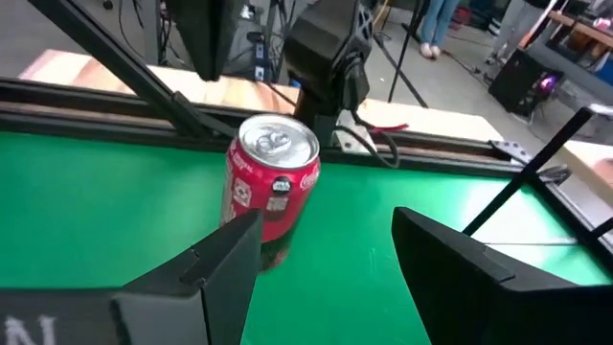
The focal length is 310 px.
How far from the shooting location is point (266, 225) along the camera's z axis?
0.706 feet

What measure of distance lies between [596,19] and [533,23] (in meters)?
0.602

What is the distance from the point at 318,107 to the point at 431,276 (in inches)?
11.30

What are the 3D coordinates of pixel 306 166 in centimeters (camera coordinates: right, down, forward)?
(0.1, -0.2, 19.7)

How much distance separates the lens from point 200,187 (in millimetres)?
319

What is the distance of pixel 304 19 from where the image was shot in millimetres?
297

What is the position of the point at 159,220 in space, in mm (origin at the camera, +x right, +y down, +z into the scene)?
(-131, 46, 279)

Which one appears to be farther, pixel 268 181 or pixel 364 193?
pixel 364 193

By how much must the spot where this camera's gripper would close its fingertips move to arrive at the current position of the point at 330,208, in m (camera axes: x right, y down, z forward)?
(0.018, 0.024, 0.233)

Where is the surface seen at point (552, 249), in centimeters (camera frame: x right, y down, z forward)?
(31.2, 10.1, 38.7)

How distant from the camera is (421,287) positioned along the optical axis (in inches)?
3.41

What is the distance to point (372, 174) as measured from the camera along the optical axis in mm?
403

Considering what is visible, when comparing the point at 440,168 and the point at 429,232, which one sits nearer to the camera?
the point at 429,232

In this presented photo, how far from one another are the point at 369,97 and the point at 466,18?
322.0 centimetres

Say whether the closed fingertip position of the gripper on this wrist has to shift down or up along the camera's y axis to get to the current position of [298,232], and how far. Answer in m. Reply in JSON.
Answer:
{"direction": "down", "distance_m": 0.043}

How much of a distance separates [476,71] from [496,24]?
1.726 m

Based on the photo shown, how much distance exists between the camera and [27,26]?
1.902 metres

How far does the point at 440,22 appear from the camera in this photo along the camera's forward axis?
128.94 inches

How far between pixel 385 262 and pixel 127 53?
315mm

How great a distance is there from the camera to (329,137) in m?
0.383

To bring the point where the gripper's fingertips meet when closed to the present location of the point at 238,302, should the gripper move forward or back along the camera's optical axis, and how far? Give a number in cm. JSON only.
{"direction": "back", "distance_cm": 2.9}

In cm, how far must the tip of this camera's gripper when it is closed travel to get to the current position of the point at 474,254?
4.8

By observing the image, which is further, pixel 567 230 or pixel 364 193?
pixel 567 230

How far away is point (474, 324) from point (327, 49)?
266mm

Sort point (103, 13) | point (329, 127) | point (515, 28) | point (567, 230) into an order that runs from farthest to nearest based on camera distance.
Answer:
point (515, 28) > point (103, 13) > point (567, 230) > point (329, 127)

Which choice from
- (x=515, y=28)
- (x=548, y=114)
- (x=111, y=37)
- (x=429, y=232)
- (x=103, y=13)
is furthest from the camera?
(x=515, y=28)

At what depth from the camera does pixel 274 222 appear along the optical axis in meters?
0.214
